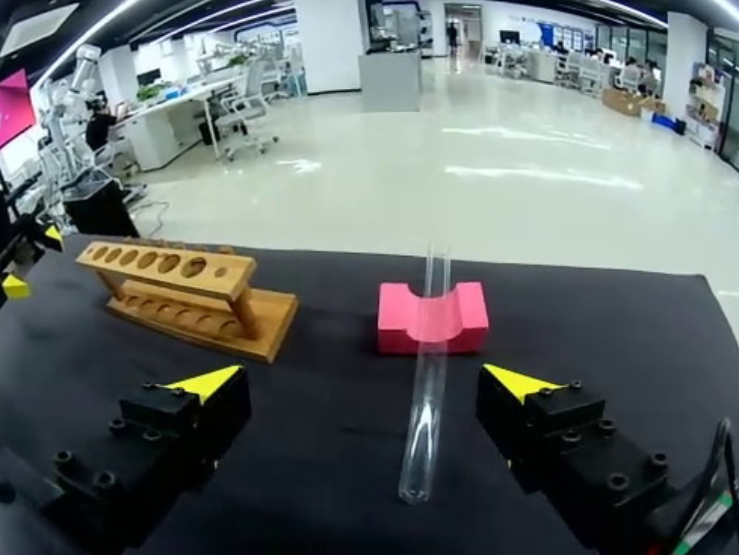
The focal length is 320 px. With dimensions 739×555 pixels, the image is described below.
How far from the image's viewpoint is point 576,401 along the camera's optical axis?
0.066m

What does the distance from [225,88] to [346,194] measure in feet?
7.590

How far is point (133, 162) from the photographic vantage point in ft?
9.946

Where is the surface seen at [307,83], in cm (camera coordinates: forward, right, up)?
(447.8, -102.9, 315.3)

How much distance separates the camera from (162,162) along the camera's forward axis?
297.9 centimetres

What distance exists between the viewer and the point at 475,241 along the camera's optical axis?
164.1cm

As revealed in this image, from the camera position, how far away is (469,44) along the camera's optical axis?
16.494 feet

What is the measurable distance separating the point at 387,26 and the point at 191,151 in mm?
4132

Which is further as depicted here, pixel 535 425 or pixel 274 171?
pixel 274 171

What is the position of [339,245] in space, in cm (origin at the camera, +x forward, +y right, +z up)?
(169.4, -16.1, 16.9)

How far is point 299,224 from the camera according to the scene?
1.863 m

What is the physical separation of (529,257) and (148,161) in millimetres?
3894

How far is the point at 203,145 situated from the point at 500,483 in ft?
13.999

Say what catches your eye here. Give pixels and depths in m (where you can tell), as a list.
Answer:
- pink block [432,318]: 0.239 m
- clear glass test tube [425,374]

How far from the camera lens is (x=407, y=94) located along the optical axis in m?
3.316

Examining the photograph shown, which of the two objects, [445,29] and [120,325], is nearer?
[120,325]

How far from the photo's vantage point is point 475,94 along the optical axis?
3.917 meters

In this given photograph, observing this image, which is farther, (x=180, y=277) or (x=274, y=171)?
(x=274, y=171)
